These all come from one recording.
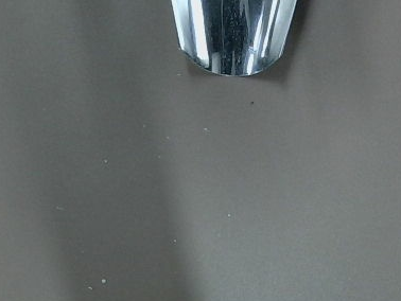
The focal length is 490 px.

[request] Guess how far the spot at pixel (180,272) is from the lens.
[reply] roughly 0.357 m
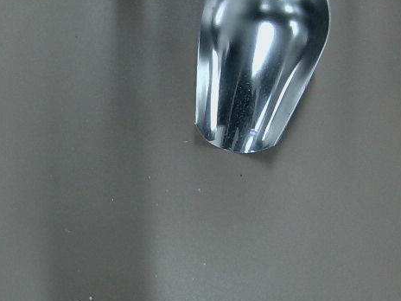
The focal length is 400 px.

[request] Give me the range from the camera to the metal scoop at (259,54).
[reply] roughly 0.326 m
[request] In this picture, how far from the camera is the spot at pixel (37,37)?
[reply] roughly 0.345 m
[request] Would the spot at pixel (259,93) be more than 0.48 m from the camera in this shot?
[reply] no
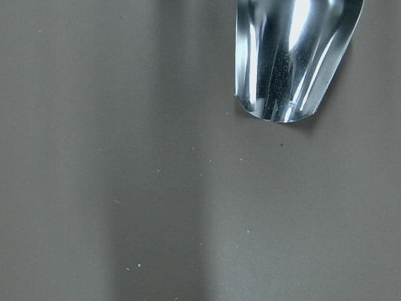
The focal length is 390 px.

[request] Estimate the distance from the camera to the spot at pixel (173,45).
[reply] roughly 0.352 m
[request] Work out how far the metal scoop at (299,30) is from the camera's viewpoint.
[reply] roughly 0.317 m
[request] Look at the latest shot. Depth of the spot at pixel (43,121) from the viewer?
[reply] roughly 0.363 m
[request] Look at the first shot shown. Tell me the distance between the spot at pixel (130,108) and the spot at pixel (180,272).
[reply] roughly 0.124 m
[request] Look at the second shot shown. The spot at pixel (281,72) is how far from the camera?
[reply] roughly 0.326 m
